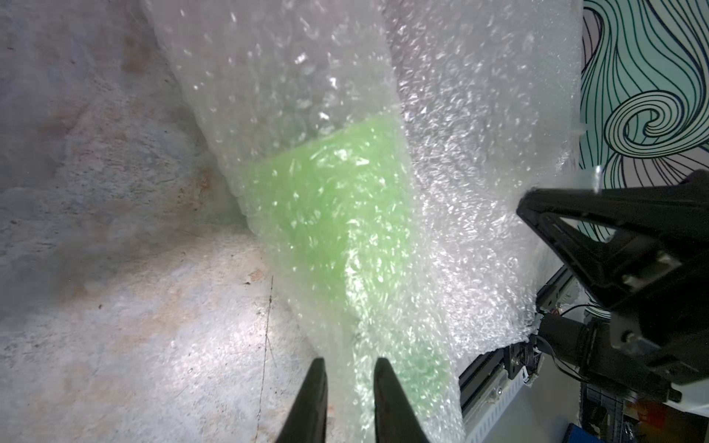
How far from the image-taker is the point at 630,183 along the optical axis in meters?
0.515

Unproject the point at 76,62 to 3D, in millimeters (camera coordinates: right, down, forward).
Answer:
(-123, -69, 112)

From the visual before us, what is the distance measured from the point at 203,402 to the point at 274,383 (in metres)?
0.044

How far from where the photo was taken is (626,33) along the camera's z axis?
0.462 m

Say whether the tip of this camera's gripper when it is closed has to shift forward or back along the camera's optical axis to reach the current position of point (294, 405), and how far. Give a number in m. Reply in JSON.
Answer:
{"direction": "back", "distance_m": 0.025}

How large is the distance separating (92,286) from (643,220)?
11.42 inches

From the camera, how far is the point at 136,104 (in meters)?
0.124

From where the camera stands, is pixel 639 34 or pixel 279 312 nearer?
pixel 279 312

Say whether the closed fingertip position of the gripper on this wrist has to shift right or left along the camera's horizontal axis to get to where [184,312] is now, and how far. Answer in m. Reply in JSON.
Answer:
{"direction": "left", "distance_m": 0.095}

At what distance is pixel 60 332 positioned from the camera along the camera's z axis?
0.116 metres

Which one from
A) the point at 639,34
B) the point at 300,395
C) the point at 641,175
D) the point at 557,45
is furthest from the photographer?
the point at 641,175

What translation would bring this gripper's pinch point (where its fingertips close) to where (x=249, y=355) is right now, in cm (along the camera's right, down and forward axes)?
(-6.7, 3.1, 7.0)

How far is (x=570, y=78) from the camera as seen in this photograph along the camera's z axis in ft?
1.377

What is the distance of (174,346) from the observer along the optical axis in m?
0.141

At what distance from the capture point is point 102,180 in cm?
12.0

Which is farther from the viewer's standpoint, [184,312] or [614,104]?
[614,104]

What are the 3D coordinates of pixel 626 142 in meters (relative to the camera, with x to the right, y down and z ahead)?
(0.563, -0.159, 0.503)

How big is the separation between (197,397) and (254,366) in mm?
34

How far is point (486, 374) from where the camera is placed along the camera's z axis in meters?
0.348

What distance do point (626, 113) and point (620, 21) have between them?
0.515 ft

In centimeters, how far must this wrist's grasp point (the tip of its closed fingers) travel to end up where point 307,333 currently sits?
9.9

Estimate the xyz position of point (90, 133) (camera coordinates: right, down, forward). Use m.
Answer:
(-0.121, -0.041, 0.116)

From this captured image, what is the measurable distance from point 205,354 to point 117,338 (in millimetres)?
44

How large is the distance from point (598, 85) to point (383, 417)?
737 millimetres

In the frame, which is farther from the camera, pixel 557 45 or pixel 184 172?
pixel 557 45

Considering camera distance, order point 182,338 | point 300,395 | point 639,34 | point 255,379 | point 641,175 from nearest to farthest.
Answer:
point 300,395 < point 182,338 < point 255,379 < point 639,34 < point 641,175

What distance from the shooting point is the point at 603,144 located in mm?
528
